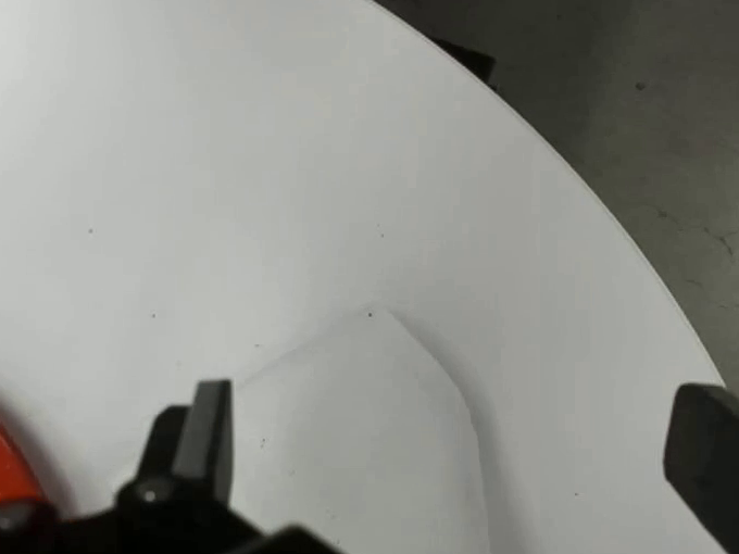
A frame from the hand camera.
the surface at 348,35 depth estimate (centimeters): 37.2
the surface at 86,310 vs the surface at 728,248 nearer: surface at 86,310
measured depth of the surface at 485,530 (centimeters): 36.2
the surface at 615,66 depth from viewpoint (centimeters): 123.0
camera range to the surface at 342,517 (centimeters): 36.0
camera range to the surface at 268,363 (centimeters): 36.5
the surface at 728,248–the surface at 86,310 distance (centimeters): 109.1
